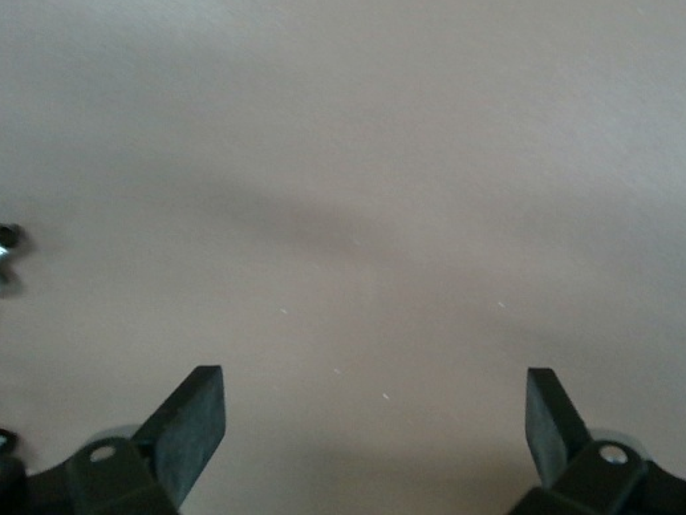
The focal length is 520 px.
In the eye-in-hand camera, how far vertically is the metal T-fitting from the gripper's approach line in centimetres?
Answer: 2.6 centimetres up
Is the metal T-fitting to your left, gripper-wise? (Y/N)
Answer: Y
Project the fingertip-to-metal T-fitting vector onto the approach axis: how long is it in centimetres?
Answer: 13.9 centimetres
